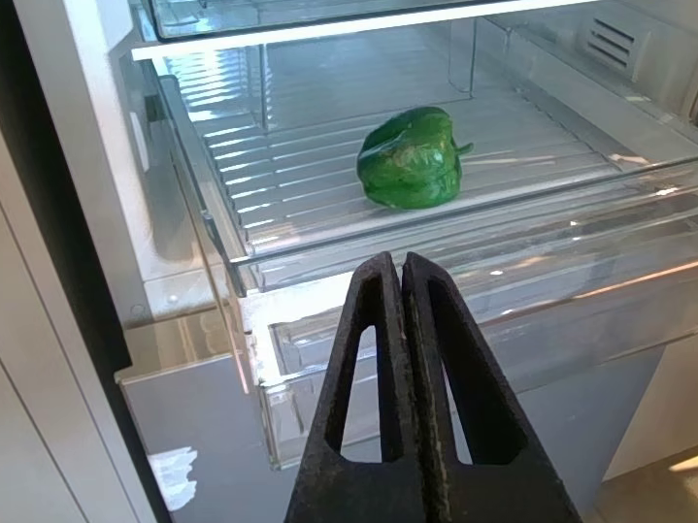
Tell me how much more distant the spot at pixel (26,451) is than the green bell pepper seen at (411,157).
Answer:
10.0 centimeters, approximately.
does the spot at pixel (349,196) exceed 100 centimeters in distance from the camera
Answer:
no
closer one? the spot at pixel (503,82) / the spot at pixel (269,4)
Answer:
The spot at pixel (269,4) is closest.
